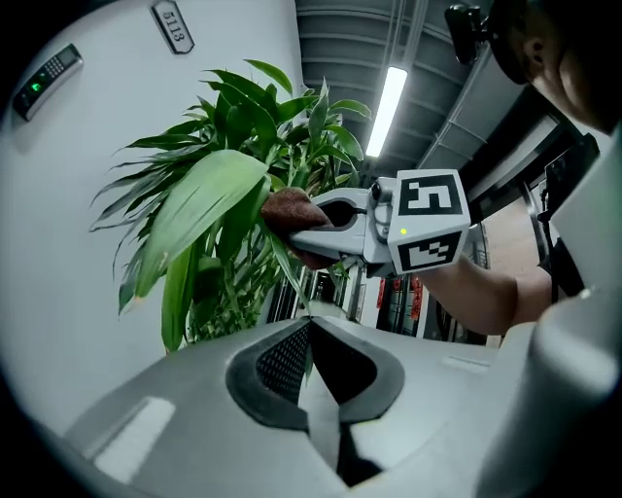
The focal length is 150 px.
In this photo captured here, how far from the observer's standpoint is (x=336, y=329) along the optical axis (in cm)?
8.2

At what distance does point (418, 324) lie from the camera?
222.8 centimetres

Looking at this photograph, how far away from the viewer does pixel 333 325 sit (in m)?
0.089

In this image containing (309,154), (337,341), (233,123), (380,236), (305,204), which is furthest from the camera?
(309,154)

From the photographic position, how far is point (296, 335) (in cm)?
8.6

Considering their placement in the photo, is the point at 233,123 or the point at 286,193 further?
the point at 233,123

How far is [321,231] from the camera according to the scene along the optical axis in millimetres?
167

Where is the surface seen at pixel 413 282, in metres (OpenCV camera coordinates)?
(2.287, 0.823, 2.830)

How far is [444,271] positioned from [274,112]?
1.408ft

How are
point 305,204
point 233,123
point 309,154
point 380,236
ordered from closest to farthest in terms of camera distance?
point 380,236 < point 305,204 < point 233,123 < point 309,154

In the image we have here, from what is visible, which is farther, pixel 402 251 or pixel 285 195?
pixel 285 195

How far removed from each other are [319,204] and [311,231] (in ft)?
0.142

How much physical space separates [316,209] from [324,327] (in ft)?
0.419

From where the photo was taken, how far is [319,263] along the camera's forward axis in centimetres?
20.2

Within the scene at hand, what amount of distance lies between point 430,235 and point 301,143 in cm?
32.9

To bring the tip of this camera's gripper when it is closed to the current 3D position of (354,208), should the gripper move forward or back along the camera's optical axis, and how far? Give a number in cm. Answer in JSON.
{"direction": "forward", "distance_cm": 6.1}

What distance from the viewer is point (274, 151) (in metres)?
0.297

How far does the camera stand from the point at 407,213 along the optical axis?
10.4 cm

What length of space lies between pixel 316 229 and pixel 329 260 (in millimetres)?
50

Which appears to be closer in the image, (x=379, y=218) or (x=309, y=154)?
(x=379, y=218)

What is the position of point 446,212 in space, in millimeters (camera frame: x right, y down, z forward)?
(100, -24, 84)

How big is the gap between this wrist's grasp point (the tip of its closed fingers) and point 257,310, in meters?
0.299

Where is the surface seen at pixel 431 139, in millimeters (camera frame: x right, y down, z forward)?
(1692, -1496, 1443)

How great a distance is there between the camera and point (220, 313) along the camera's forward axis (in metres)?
0.278

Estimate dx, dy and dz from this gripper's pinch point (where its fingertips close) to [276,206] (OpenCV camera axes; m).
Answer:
(-0.044, -0.095, 0.040)

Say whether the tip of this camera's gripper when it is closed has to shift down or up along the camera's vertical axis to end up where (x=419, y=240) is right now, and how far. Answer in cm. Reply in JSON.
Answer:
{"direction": "up", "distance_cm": 5.7}

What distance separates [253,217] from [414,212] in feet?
0.477
